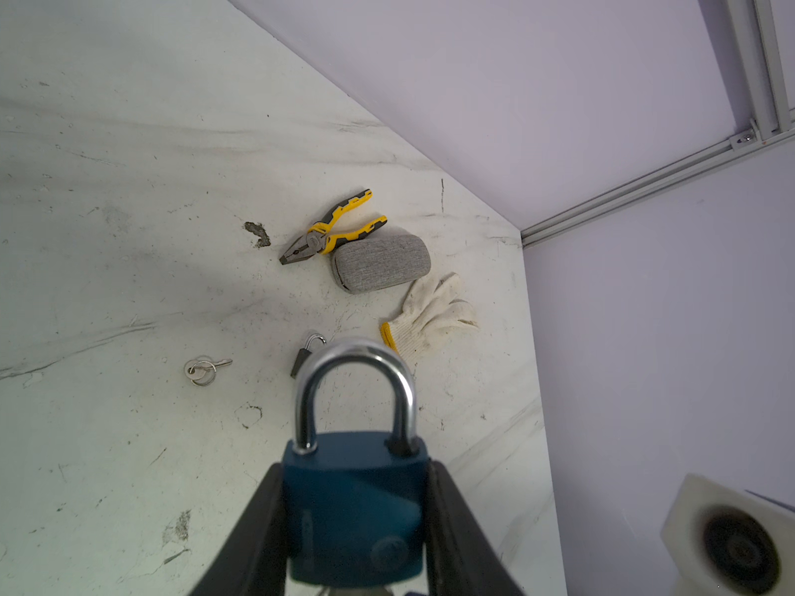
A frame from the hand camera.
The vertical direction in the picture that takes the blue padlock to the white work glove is up.
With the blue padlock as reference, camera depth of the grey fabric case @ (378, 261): farther.
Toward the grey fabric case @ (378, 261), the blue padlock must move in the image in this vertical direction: up.
